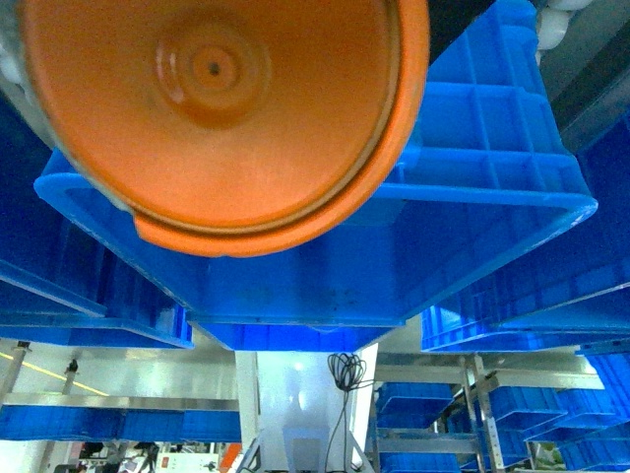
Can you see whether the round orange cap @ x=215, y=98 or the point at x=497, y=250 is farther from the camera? the point at x=497, y=250
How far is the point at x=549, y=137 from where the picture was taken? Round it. 24 cm
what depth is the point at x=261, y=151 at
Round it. 9 cm
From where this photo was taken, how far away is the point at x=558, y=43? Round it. 33 cm
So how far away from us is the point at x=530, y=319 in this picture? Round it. 65 cm
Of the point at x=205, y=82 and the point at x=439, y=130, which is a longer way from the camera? the point at x=439, y=130
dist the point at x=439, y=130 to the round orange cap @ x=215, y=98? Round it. 18 cm
